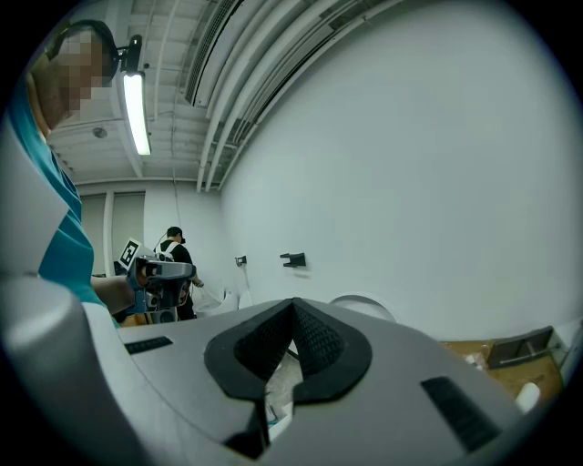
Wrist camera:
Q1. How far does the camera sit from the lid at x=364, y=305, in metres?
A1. 0.42 meters

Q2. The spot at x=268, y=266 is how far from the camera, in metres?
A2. 1.32 meters

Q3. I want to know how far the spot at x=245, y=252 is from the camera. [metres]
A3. 1.75 meters

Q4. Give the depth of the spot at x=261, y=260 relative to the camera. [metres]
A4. 1.42 meters

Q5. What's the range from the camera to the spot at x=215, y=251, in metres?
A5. 2.39 meters

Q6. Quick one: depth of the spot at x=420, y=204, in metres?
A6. 0.43 meters

